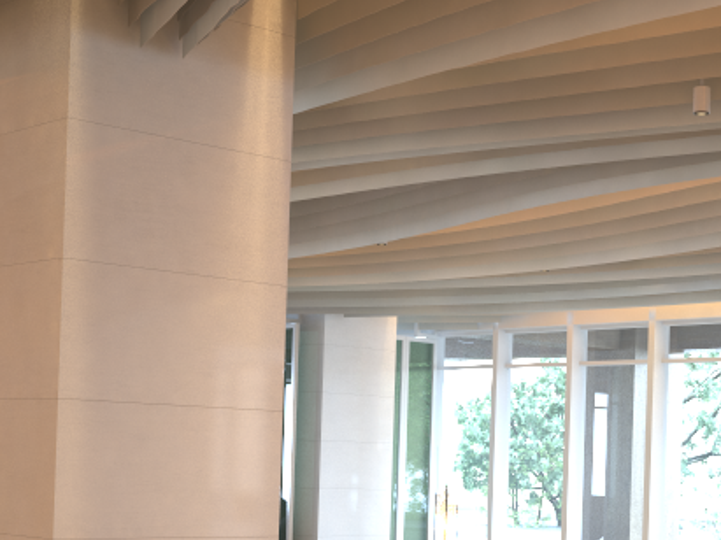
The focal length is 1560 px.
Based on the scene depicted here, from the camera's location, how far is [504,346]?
21.4m

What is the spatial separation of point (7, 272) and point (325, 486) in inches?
514

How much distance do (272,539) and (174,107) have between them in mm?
2135

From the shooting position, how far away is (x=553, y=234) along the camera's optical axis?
14208 millimetres

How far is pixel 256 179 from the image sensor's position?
779cm

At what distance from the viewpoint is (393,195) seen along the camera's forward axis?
41.7 ft

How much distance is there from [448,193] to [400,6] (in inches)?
178

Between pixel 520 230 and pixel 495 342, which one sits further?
pixel 495 342

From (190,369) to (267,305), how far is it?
557 millimetres

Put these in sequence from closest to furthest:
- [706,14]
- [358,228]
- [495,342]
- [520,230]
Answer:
[706,14], [358,228], [520,230], [495,342]

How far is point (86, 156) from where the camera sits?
7.19 m

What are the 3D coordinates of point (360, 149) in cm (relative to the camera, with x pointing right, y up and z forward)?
(1, 72, 963)

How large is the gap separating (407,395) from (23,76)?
48.4 ft

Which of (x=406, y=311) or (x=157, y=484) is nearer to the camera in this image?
(x=157, y=484)

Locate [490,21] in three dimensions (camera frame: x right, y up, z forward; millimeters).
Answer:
(585, 1101, 7090)

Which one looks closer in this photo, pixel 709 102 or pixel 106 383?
pixel 106 383

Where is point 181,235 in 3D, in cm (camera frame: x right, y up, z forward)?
(-84, 15, 748)

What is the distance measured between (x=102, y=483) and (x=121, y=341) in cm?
66

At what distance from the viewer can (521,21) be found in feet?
23.3

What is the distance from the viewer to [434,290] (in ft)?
60.3

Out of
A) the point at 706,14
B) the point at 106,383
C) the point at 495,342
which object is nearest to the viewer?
the point at 106,383

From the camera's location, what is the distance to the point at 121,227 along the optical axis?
727cm

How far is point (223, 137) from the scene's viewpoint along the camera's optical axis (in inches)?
302
